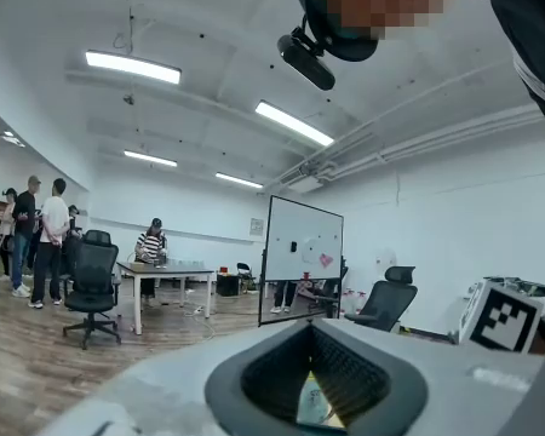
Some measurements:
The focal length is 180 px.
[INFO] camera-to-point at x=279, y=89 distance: 253 centimetres
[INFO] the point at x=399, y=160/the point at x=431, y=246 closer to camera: the point at x=431, y=246
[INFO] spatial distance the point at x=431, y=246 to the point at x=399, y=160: 160 centimetres
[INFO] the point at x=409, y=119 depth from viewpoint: 229 centimetres
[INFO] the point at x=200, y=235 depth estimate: 502 centimetres
